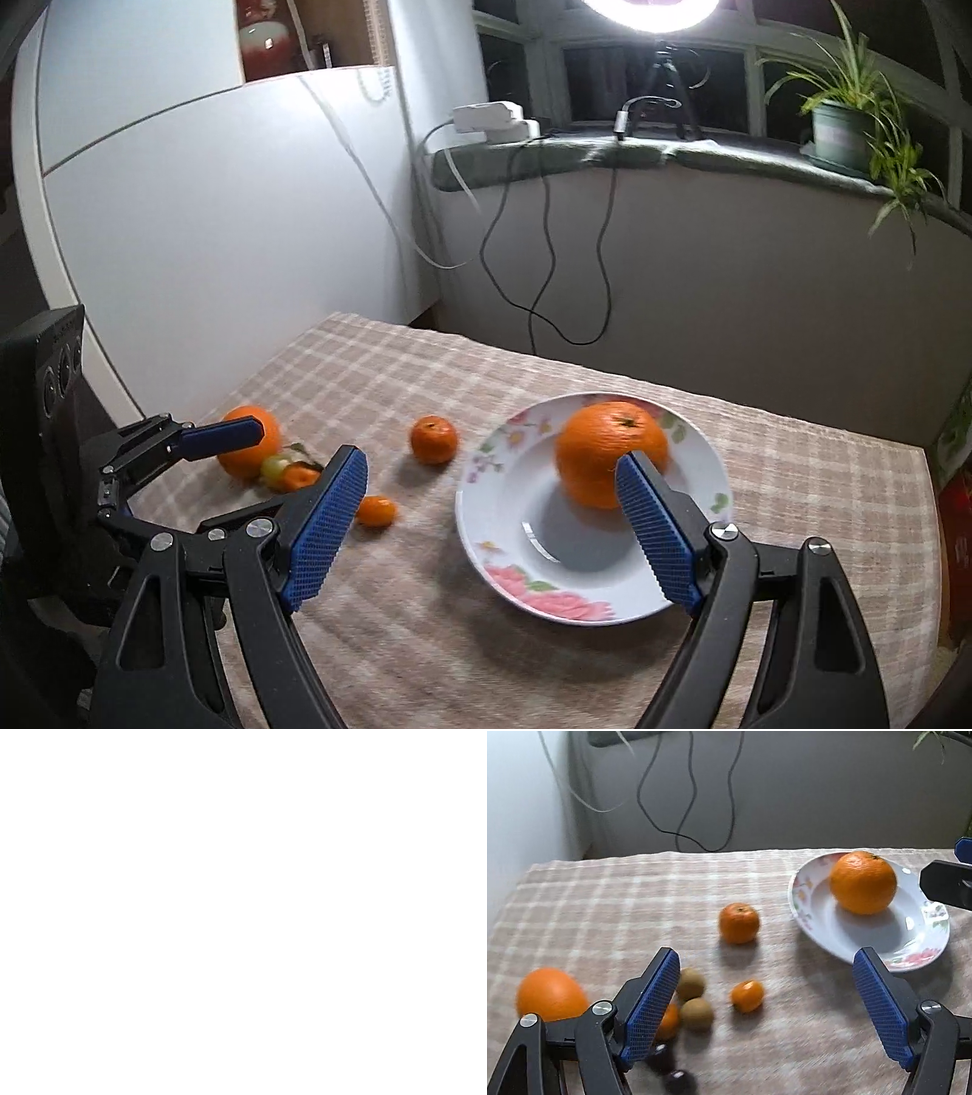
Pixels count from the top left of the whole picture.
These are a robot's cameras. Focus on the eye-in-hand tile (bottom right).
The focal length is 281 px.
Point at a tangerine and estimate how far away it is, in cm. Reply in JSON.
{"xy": [739, 922], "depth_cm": 24.7}
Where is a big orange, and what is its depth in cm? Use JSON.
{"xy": [863, 881], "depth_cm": 26.4}
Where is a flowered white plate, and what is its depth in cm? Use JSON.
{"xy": [881, 938], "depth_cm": 26.9}
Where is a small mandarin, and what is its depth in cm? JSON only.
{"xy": [746, 994], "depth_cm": 20.0}
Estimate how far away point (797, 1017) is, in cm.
20.3
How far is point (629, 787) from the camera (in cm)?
54.8
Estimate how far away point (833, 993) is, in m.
0.222
